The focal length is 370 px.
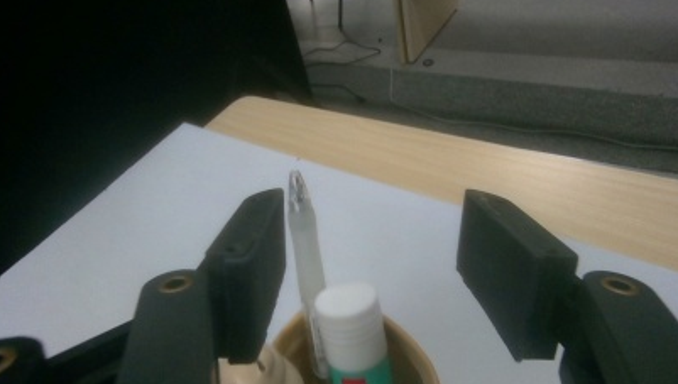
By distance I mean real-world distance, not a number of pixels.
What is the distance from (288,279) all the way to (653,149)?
138.6 cm

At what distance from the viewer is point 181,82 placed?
1.127 meters

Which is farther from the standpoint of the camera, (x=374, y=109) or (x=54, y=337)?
(x=374, y=109)

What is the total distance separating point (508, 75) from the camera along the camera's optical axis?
4.782 ft

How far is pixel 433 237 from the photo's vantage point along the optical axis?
0.897 ft

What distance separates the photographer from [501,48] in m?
1.592

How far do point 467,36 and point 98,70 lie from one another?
150.6 cm

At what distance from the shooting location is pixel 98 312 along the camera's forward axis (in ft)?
0.982

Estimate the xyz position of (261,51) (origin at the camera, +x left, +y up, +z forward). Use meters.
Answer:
(0.264, 0.477, 1.246)

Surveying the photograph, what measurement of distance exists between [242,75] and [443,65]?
873mm

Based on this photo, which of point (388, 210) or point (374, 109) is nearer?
point (388, 210)

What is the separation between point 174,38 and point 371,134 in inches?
37.03

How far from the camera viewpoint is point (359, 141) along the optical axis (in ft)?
1.313

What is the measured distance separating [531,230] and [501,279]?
0.012 m

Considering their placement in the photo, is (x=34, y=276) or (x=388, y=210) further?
(x=34, y=276)

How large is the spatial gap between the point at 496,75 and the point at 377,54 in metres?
0.552

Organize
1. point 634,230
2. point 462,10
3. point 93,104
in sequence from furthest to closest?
point 462,10, point 93,104, point 634,230

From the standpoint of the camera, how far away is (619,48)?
1.417 meters

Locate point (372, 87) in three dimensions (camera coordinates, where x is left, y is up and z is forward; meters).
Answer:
(-0.157, 0.488, 1.709)

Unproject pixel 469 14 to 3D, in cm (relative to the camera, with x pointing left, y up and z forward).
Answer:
(-66.5, 90.8, 186.5)

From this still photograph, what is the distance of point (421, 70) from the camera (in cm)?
160.9

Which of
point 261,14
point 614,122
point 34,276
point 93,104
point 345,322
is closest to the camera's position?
point 345,322

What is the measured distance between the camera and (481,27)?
1.746 metres
